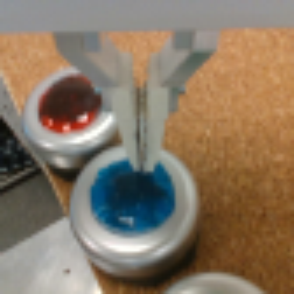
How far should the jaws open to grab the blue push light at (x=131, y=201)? 4 cm.
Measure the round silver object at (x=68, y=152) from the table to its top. 4 cm.
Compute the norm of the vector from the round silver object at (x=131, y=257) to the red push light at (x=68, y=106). 10 cm.
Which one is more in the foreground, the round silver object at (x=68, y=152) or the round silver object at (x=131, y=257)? The round silver object at (x=131, y=257).
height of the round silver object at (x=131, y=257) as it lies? 4 cm.
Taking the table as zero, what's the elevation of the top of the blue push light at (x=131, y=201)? 5 cm.
